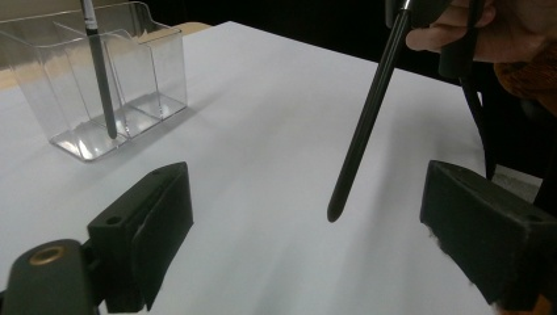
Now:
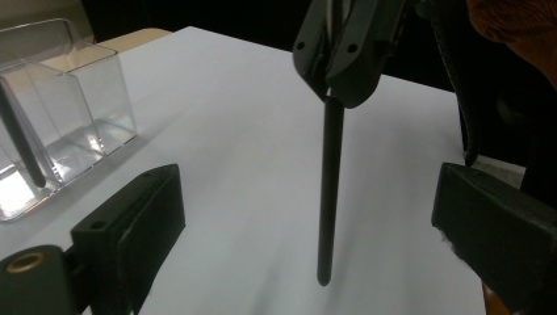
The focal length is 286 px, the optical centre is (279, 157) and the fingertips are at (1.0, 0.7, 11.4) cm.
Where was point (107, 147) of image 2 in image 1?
[163, 113]
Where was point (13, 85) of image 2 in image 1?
[108, 50]
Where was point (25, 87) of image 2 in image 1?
[114, 52]
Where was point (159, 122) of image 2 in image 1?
[205, 98]
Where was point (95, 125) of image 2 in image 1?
[158, 93]
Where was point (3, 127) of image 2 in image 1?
[97, 83]
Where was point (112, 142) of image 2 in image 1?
[167, 110]
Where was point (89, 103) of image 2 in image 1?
[157, 72]
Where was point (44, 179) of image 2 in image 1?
[116, 132]
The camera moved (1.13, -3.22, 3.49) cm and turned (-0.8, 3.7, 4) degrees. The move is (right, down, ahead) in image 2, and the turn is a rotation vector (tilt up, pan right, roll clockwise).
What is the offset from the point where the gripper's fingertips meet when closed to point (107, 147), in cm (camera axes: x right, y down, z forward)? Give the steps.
Same point in image 1: (163, 113)
Lens distortion: small
Without the rotation = (163, 113) rotated by (0.8, -3.7, -4) degrees = (138, 117)
Disparity in x = 138 - 107 = 31 px
Pixels from centre = 138 - 279 = -141 px
Depth = (focal length * move right - pixels from centre * move ahead) / disparity = (286 * 1.13 - (-141) * 3.49) / 31 = (323.18 - (-492.09)) / 31 = 815.27 / 31 = 26.3 cm
Right of the camera ~ -16.0 cm
Down from the camera ~ -1.0 cm
From the fingertips = (right, down, depth) - fingertips = (-16.0, -1.0, 26.3) - (1.0, 0.7, 11.4) = (-17.0, -1.7, 14.9) cm
Between the fingers? no
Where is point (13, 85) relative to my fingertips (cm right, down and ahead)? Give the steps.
Same point in image 1: (108, 50)
Lens distortion: small
Without the rotation = (108, 50) rotated by (0.8, -3.7, -4) degrees = (73, 54)
Disparity in x = 73 - 13 = 60 px
Pixels from centre = 73 - 279 = -206 px
Depth = (focal length * move right - pixels from centre * move ahead) / disparity = (286 * 1.13 - (-206) * 3.49) / 60 = (323.18 - (-718.94)) / 60 = 1042.12 / 60 = 17.4 cm
Right of the camera = (x - centre x) * depth / focal length = (13 - 279) * 17.4 / 286 = -16.2 cm
Down from the camera = (y - centre y) * depth / focal length = (85 - 157) * 17.4 / 286 = -4.4 cm
From the fingertips = (right, down, depth) - fingertips = (-16.2, -4.4, 17.4) - (1.0, 0.7, 11.4) = (-17.2, -5.1, 6.0) cm
Between the fingers? no
